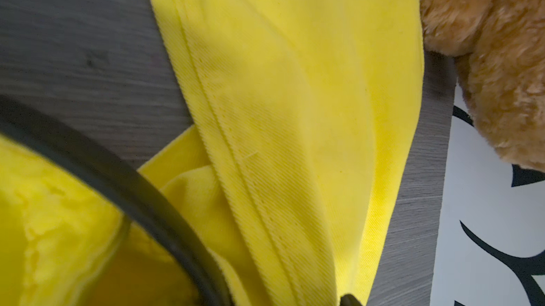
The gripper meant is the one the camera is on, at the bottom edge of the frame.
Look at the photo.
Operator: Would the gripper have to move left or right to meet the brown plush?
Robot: Right.
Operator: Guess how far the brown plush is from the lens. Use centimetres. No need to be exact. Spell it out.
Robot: Fourteen centimetres.
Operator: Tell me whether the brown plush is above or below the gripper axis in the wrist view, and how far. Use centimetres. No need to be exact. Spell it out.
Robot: Ten centimetres up.
